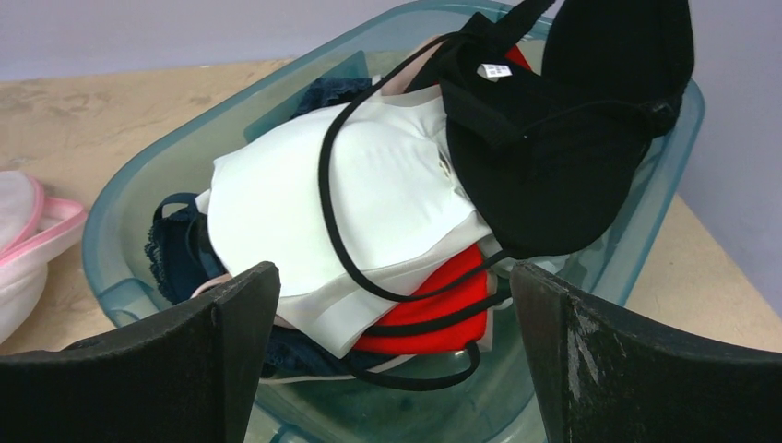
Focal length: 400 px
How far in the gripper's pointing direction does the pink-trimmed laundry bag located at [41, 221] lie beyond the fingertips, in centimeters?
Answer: 9.0
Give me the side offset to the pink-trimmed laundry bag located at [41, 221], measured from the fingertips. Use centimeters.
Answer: 24.0 to the left
